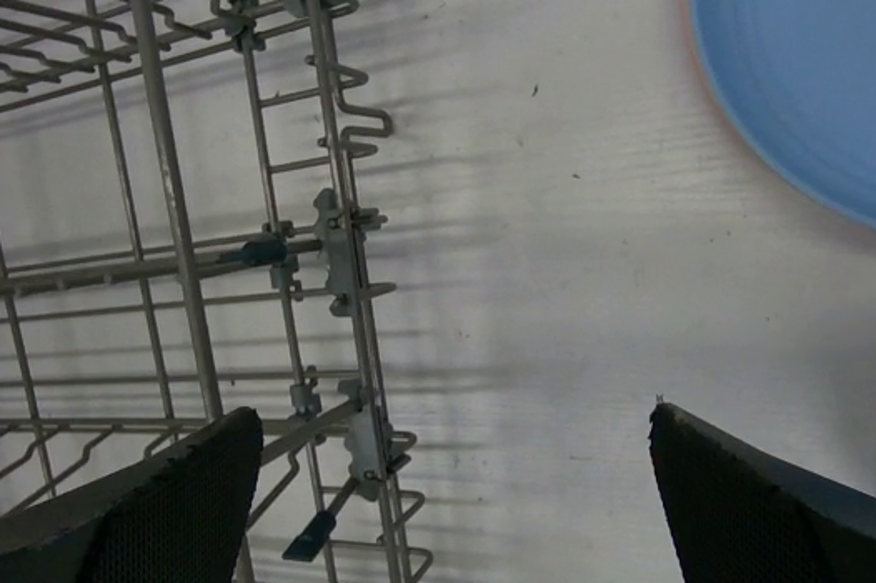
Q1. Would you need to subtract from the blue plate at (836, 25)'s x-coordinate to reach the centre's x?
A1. yes

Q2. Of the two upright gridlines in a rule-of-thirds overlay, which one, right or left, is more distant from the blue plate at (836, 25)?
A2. left

